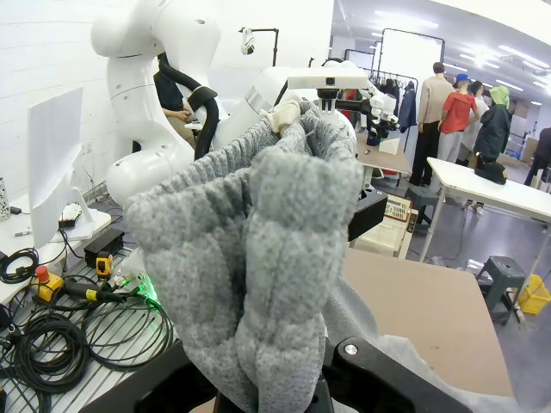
Q: is the spot at pixel x=498, y=264 closer than 4 m to the camera
Yes or no?
A: Yes
Q: Please estimate how far the spot at pixel x=468, y=245 lies from the spot at pixel x=82, y=170. Answer in a sentence.
A: A string stretched from the spot at pixel x=468, y=245 to the spot at pixel x=82, y=170 would measure 3.78 m.
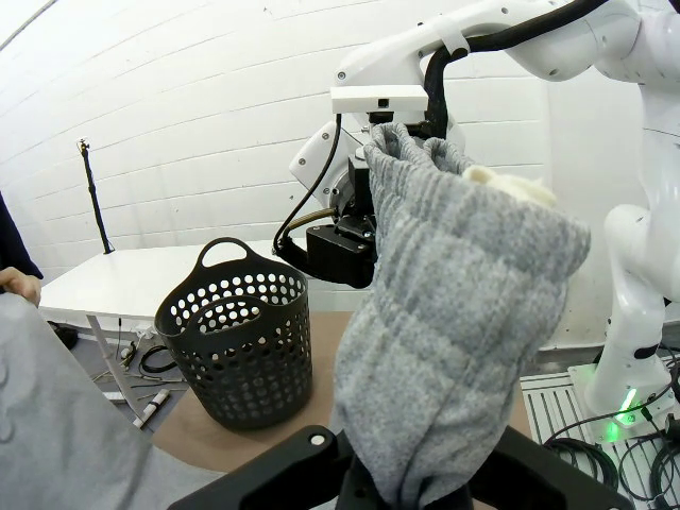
Q: is the spot at pixel x=189, y=35 closer than 0.8 m to the camera
Yes or no?
A: No
Q: Please estimate how far the spot at pixel x=126, y=167 lies from the spot at pixel x=299, y=82. Answer in a sentence.
A: A string stretched from the spot at pixel x=126, y=167 to the spot at pixel x=299, y=82 would measure 1.17 m.
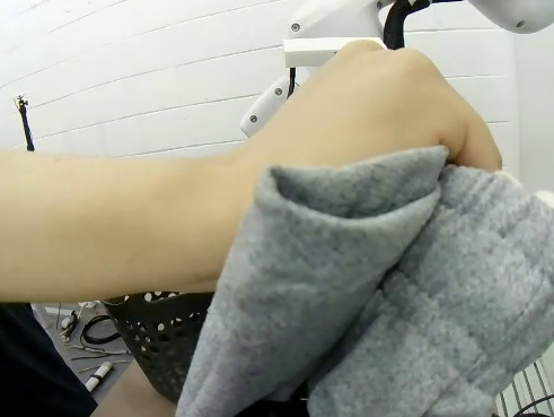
Q: is the spot at pixel x=462, y=92 closer than 1.2 m to the camera
Yes or no?
A: No
Q: Please estimate how far the spot at pixel x=413, y=29 lies from the spot at pixel x=462, y=92. Answer in a sentence.
A: A string stretched from the spot at pixel x=413, y=29 to the spot at pixel x=462, y=92 would measure 0.33 m.
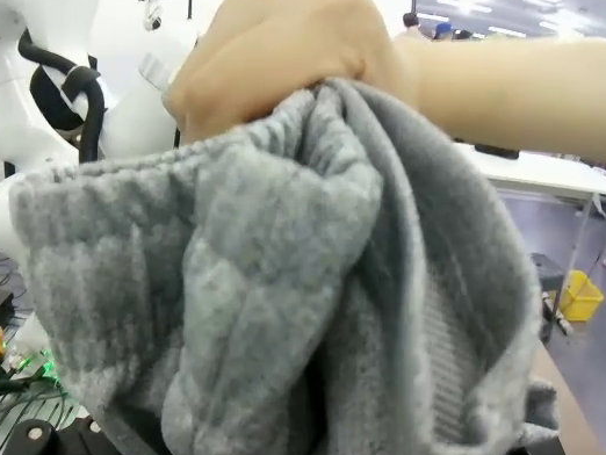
Q: is the spot at pixel x=532, y=78 closer than 0.36 m to the camera
Yes or no?
A: Yes
Q: Please estimate how far the spot at pixel x=532, y=78 lies from the spot at pixel x=605, y=80. Answer in a sentence.
A: A string stretched from the spot at pixel x=532, y=78 to the spot at pixel x=605, y=80 would measure 0.05 m.
